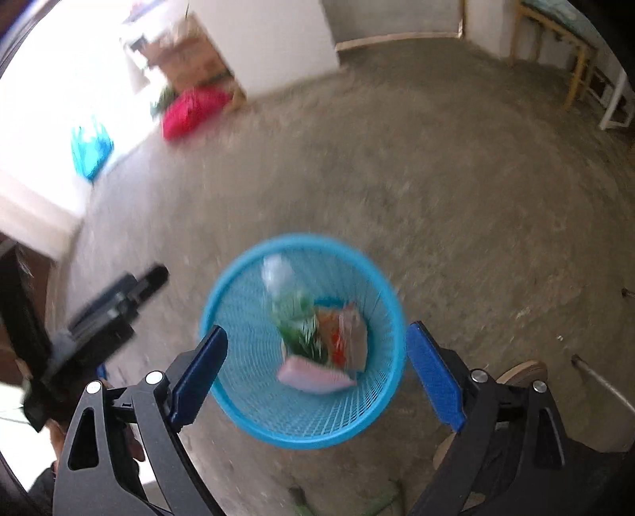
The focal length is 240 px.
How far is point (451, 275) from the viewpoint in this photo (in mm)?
374

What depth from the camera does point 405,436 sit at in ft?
1.089

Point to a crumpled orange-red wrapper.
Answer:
(343,335)

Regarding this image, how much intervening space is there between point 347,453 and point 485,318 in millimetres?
343

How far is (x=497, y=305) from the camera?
0.336 meters

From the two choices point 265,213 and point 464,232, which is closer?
point 464,232

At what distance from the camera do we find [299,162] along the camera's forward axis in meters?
0.519

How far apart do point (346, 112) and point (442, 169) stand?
285 millimetres

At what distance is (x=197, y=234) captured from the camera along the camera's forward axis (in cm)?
53.8

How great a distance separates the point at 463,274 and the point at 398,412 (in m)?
0.267

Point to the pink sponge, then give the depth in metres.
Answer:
(314, 377), 0.288 metres

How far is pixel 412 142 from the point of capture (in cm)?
46.4

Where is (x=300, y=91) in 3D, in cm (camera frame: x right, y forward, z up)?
(-4.5, 61.1, 51.9)

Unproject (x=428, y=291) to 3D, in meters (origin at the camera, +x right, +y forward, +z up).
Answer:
(0.191, 0.379, -0.050)

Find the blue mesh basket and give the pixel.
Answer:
(238, 401)

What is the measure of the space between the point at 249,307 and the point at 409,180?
1.228 feet

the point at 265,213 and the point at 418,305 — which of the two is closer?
the point at 418,305

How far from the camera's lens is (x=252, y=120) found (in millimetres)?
616

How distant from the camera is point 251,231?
19.55 inches

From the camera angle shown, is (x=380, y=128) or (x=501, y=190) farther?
(x=380, y=128)
